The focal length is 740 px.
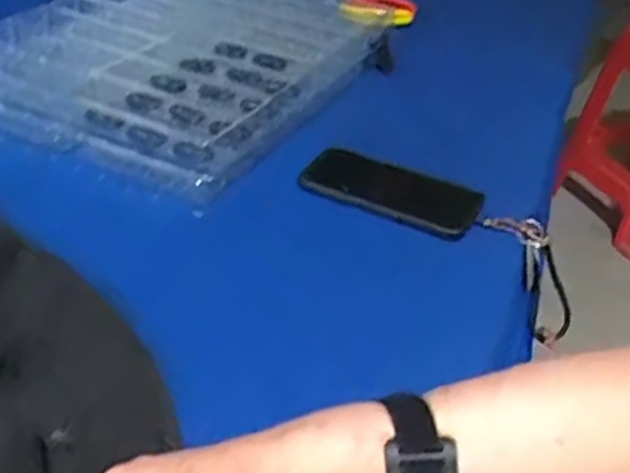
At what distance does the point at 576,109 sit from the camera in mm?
2258

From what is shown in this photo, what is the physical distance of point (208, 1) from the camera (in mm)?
956

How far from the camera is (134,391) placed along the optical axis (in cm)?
48.8

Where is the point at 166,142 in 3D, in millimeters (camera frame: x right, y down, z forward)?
(-135, -86, 675)

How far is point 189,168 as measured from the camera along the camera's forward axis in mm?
673

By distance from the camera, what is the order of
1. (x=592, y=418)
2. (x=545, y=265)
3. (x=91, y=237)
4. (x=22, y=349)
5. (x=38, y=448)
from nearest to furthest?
(x=592, y=418) < (x=38, y=448) < (x=22, y=349) < (x=545, y=265) < (x=91, y=237)

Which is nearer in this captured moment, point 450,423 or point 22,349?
point 450,423

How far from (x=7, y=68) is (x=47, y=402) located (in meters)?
0.434

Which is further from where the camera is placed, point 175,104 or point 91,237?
point 91,237

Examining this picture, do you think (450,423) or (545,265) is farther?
(545,265)

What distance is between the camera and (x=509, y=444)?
36.3 centimetres

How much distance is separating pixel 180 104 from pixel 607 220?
1.848 metres

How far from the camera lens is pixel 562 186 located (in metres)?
2.206

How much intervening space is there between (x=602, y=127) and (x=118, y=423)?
7.139ft

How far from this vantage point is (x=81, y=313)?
0.531 meters

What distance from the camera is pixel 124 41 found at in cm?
82.2

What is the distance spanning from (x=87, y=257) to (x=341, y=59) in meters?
0.400

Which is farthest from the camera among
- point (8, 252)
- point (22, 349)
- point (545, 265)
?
point (545, 265)

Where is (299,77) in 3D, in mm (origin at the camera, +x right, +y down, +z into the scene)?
(-17, -174, 801)

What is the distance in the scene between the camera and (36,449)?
0.455m

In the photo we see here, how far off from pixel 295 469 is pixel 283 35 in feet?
2.080

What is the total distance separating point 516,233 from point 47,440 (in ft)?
1.360

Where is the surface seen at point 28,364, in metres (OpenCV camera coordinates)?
(-0.189, 0.085, 0.500)
